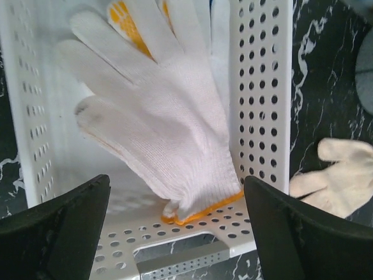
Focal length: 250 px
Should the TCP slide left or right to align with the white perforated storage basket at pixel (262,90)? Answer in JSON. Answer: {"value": "right"}
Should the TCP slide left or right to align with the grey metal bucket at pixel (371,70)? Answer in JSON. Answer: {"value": "right"}
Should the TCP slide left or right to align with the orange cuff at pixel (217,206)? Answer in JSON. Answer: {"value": "right"}
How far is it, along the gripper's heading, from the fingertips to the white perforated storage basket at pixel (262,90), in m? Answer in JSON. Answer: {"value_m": 0.118}
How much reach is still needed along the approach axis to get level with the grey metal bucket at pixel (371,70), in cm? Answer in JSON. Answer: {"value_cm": 21.9}
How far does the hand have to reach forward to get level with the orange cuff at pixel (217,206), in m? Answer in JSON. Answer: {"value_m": 0.035}
